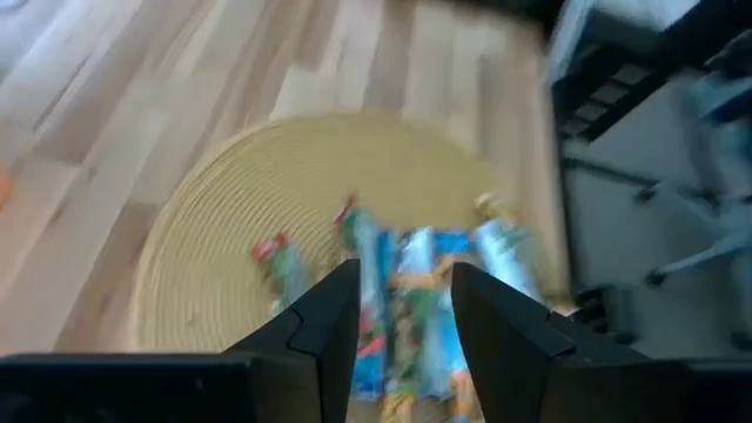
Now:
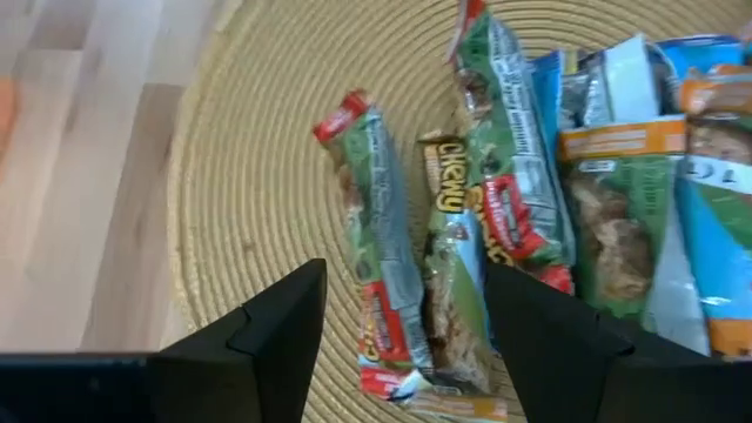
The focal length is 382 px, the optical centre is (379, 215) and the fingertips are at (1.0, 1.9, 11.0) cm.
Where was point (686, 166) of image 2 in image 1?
[435, 298]
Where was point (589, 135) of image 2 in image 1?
[399, 277]
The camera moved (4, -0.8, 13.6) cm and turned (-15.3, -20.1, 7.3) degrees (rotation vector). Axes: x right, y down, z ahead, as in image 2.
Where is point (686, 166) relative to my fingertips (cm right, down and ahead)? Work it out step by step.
Same point in image 1: (435, 298)
Lens distortion: small
With the camera's turn undone = (435, 298) rotated by (15.3, 20.1, -7.3) degrees = (588, 180)
Parallax in x = 588 - 686 = -98 px
Pixels from centre = 588 - 379 = 209 px
Depth = (focal length * move right - pixels from centre * move ahead) / parallax = (382 * 4 - 209 * 13.6) / (-98) = (1528 - 2842.4) / (-98) = -1314.4 / (-98) = 13.4 cm
Right of the camera ~ 11.0 cm
Down from the camera ~ -1.7 cm
From the fingertips = (right, down, depth) - fingertips = (11.0, -1.7, 13.4) - (1.0, 1.9, 11.0) = (10.0, -3.6, 2.4) cm
If I closed now, would that point be between the fingertips? no
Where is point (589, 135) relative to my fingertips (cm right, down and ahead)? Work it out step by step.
Same point in image 1: (399, 277)
Lens distortion: small
With the camera's turn undone = (399, 277) rotated by (15.3, 20.1, -7.3) degrees = (544, 162)
Parallax in x = 544 - 589 = -45 px
Pixels from centre = 544 - 379 = 165 px
Depth = (focal length * move right - pixels from centre * move ahead) / parallax = (382 * 4 - 165 * 13.6) / (-45) = (1528 - 2244) / (-45) = -716 / (-45) = 15.9 cm
Right of the camera = (x - centre x) * depth / focal length = (589 - 379) * 15.9 / 382 = 8.7 cm
Down from the camera = (y - centre y) * depth / focal length = (135 - 215) * 15.9 / 382 = -3.3 cm
From the fingertips = (right, down, depth) - fingertips = (8.7, -3.3, 15.9) - (1.0, 1.9, 11.0) = (7.7, -5.2, 4.9) cm
If I closed now, would that point be between the fingertips? no
